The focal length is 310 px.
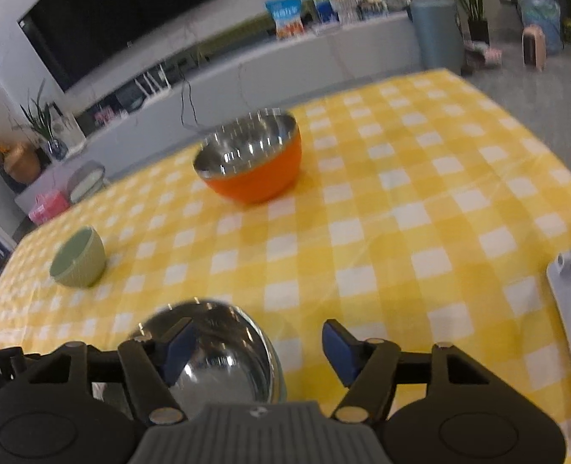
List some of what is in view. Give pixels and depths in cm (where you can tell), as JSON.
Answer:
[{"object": "green bowl", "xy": [78, 263], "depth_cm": 33.1}, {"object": "orange steel bowl", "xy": [252, 162]}]

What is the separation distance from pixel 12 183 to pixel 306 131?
8.565 ft

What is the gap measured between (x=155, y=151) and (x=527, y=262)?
73.71 inches

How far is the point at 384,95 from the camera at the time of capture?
0.441 metres

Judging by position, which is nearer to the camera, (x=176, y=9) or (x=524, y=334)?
(x=524, y=334)

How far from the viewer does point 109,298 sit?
34.0 cm

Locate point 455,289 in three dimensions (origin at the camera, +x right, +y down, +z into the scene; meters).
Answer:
(0.126, 0.040, 0.206)

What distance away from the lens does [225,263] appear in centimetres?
30.9

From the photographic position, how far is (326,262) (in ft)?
0.876

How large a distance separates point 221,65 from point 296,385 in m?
1.678

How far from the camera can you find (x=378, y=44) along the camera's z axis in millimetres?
1330

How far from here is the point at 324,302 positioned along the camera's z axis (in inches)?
9.45

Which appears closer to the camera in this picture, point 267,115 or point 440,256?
point 440,256

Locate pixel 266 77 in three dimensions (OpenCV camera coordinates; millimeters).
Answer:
(-84, -783, 1465)

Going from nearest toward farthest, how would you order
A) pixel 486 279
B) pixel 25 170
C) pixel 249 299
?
1. pixel 486 279
2. pixel 249 299
3. pixel 25 170

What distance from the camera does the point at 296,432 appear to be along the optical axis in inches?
1.95

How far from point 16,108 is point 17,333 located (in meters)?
2.177

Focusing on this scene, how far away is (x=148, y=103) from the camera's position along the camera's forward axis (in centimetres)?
155.7
